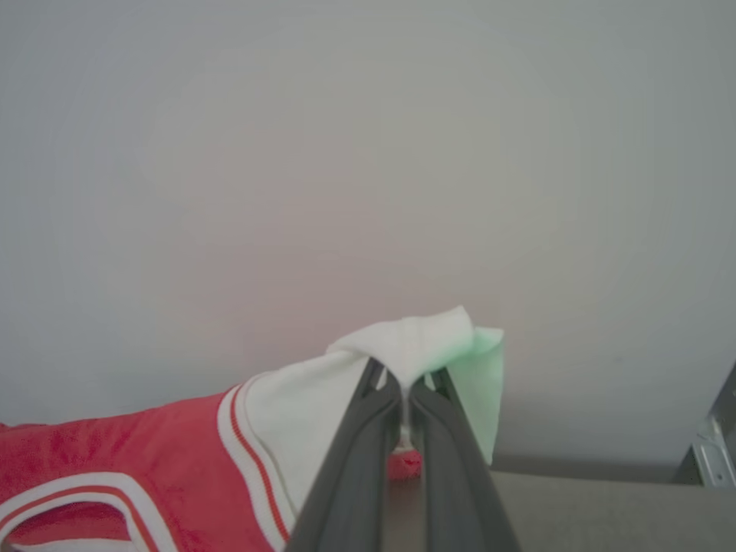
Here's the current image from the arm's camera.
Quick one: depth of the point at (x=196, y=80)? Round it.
It's about 26 centimetres away.
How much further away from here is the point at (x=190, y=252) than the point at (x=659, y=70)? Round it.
About 15 centimetres further away.
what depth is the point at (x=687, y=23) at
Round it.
19 centimetres.
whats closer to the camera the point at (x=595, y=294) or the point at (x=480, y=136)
The point at (x=480, y=136) is nearer.
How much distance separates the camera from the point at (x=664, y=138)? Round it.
Approximately 22 centimetres.
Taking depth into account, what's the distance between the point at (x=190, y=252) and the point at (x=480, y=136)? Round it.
Looks like 26 centimetres.
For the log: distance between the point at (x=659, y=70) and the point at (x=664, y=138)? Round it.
Roughly 4 centimetres in a straight line.
